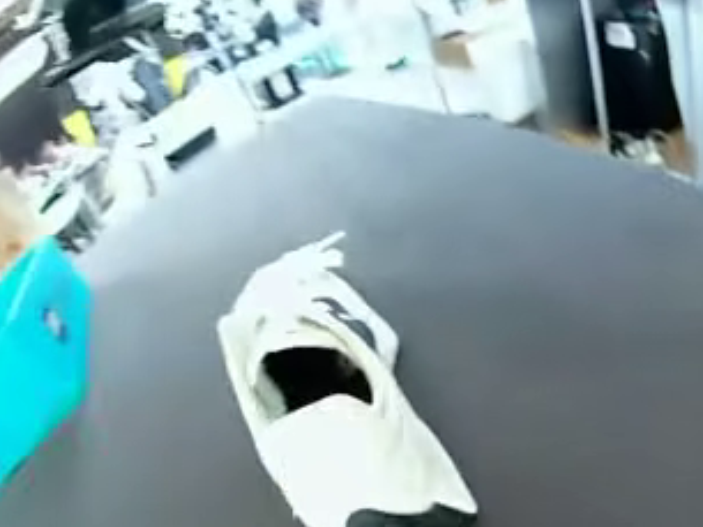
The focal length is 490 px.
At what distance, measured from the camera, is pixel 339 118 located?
36.68 inches

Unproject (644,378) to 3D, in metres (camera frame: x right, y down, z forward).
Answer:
(0.179, 0.067, 0.255)

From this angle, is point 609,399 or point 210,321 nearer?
point 609,399

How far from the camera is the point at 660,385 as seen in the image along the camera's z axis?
245 millimetres

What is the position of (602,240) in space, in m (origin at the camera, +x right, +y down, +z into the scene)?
(0.207, -0.025, 0.371)

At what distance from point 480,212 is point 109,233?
923mm

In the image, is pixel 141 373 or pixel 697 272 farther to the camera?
pixel 141 373

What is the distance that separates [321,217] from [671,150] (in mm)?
1871

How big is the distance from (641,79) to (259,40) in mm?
2284

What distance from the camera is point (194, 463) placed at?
360 millimetres

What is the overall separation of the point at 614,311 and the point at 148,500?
39.8cm

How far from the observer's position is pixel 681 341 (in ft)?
0.862

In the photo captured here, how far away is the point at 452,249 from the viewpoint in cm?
43.9

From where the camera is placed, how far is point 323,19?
3.410 meters

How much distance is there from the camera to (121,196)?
111.05 inches

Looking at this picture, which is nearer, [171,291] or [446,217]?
[446,217]

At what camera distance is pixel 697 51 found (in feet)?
1.867
